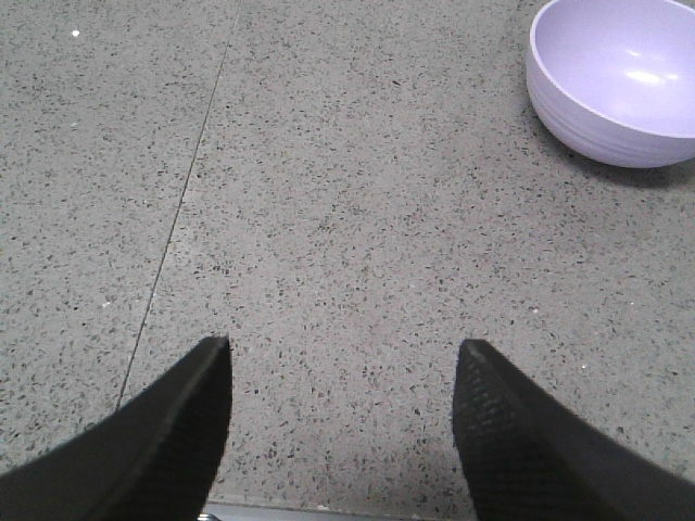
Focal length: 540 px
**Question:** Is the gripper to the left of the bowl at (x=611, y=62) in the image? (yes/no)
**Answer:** Yes

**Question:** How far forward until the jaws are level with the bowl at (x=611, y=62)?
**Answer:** 28.7 cm

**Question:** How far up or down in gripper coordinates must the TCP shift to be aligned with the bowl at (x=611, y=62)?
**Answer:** Up: 5.4 cm

